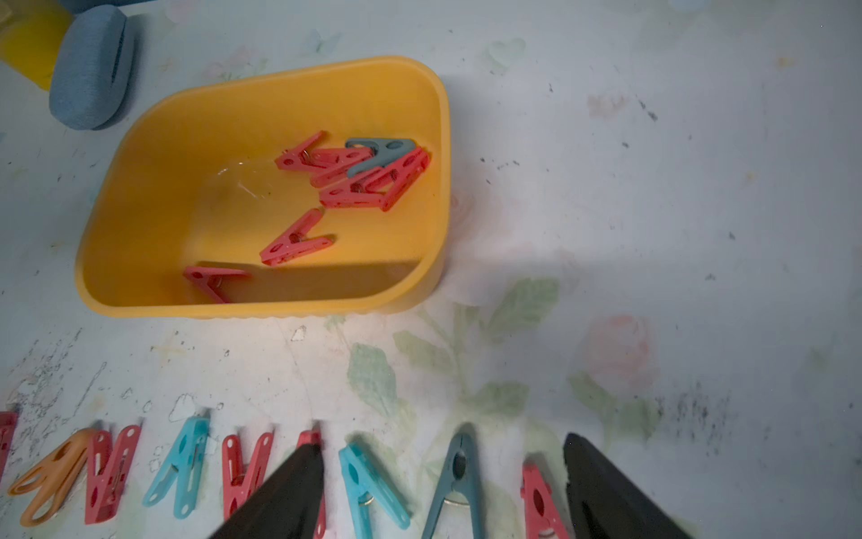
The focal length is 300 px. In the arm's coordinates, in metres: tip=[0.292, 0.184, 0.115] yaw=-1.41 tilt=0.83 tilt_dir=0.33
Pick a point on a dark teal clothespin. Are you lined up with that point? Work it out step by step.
Dark teal clothespin: pixel (459, 476)
Where the gripper would land, going straight down: (465, 425)
Error right in the picture ≈ -0.004 m
Error up in the picture ≈ -0.026 m
Picture right, in the arm's axes = (cos(yaw), sin(yaw)) = (cos(-1.41), sin(-1.41)) = (0.160, -0.987)
Picture up, in the arm's axes = (-sin(yaw), cos(yaw)) = (0.987, 0.160)
Move = error right × picture right + error up × picture up = -0.004 × (0.160, -0.987) + (-0.026) × (0.987, 0.160) = (-0.026, 0.000) m
New position = tip + move = (0.292, 0.184) + (-0.026, 0.000) = (0.266, 0.184) m
Length of the move = √((-0.026)² + 0.000²) = 0.026 m
Lined up (within 0.02 m)? 0.026 ≥ 0.02, so no
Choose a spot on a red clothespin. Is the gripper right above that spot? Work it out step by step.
Red clothespin: pixel (109, 465)
Where the gripper would land, going straight down: (465, 425)
Error right in the picture ≈ -0.248 m
Error up in the picture ≈ -0.029 m
Picture right, in the arm's axes = (cos(yaw), sin(yaw)) = (cos(-1.41), sin(-1.41)) = (0.160, -0.987)
Picture up, in the arm's axes = (-sin(yaw), cos(yaw)) = (0.987, 0.160)
Move = error right × picture right + error up × picture up = -0.248 × (0.160, -0.987) + (-0.029) × (0.987, 0.160) = (-0.068, 0.240) m
New position = tip + move = (0.292, 0.184) + (-0.068, 0.240) = (0.224, 0.424) m
Length of the move = √((-0.068)² + 0.240²) = 0.249 m
Lined up (within 0.02 m)? 0.249 ≥ 0.02, so no
